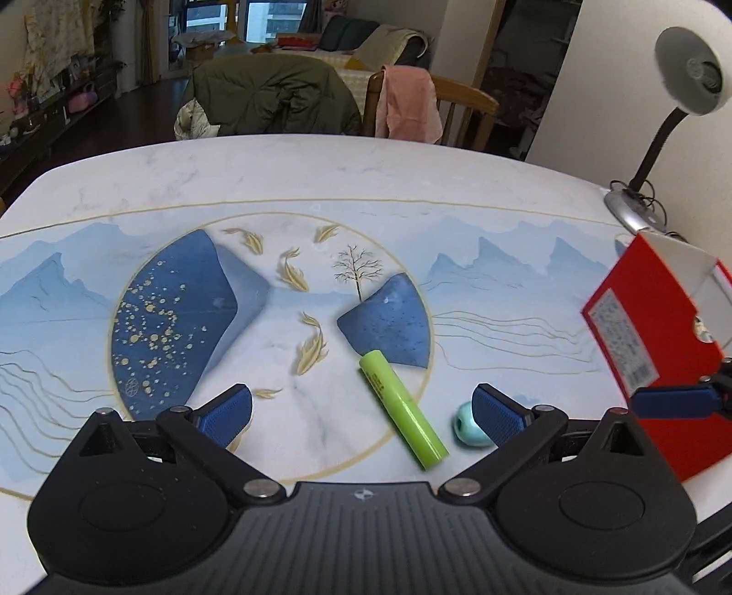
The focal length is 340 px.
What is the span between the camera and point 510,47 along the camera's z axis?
137.28 inches

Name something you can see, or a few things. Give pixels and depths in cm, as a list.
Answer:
- red box (654,348): 21.2 cm
- desk lamp (640,202): 52.5 cm
- pink cloth (407,105): 93.6 cm
- lime-green cylinder (402,408): 19.9 cm
- green coat (269,101): 95.2 cm

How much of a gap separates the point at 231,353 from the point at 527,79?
445.1 cm

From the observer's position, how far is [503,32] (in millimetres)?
3340

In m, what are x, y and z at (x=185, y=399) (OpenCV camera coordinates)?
(-0.113, 0.060, 0.192)

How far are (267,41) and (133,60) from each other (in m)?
1.783

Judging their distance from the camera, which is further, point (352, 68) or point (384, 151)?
point (352, 68)

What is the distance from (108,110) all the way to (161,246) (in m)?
3.969

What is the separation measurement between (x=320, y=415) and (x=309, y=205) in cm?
22.5

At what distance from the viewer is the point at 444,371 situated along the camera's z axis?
0.238 meters

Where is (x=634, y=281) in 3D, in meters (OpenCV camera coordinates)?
(0.244, -0.021, 0.234)

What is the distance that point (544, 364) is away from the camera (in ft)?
0.840

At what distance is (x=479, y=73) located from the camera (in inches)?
67.05

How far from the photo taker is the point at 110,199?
31.3 cm

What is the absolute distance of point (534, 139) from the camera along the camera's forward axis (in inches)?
40.91

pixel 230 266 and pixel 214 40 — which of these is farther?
pixel 214 40

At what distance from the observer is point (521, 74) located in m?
3.135

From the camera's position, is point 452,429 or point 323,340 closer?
point 452,429
